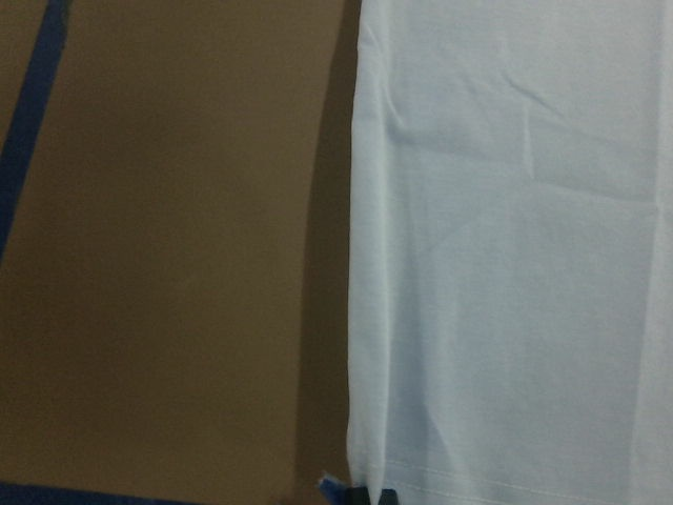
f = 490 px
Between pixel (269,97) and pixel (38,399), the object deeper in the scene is pixel (269,97).
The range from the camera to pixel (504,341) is 18.6 cm.
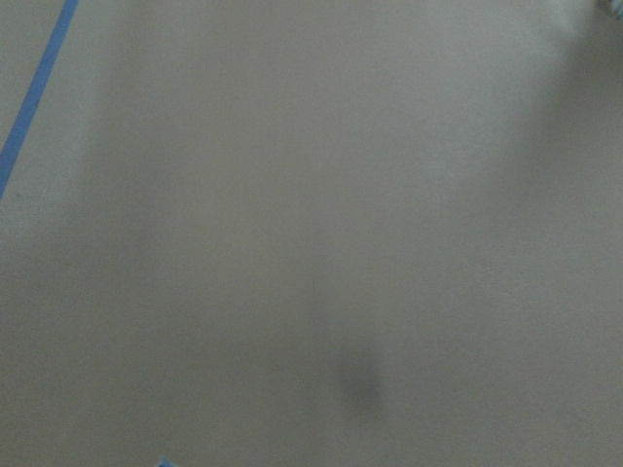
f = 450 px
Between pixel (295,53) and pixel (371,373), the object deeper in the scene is pixel (295,53).
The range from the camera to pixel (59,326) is 21.7 cm.
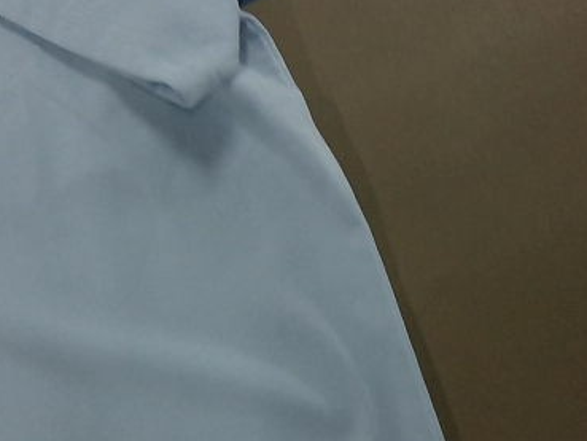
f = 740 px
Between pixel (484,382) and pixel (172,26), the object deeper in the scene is pixel (172,26).
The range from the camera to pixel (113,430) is 31.9 cm.
